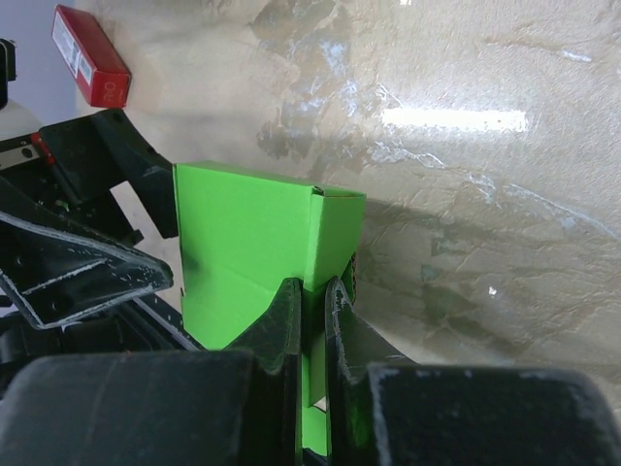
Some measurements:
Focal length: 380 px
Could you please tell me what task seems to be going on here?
A black gripper seems to be grasping and handling a green box.

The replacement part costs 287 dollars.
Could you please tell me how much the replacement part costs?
287 dollars

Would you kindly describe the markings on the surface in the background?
The surface is pale and mottled, with irregular darker patches, whitish streaks and shiny reflections.

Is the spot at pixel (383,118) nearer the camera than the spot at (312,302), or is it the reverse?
From the camera's viewpoint, the closer of the spot at pixel (383,118) and the spot at (312,302) is the spot at (312,302).

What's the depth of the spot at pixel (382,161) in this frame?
The camera's distance to the spot at pixel (382,161) comes out to 21.3 cm.

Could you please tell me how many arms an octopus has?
An octopus has eight arms.

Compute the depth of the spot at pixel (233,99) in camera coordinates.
Looking through the camera, the spot at pixel (233,99) is about 30.9 cm away.

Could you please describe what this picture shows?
The picture shows black gripper fingers holding a bright green box above a pale, mottled surface, with other black mechanical parts at the left and a small red box in the upper left corner.

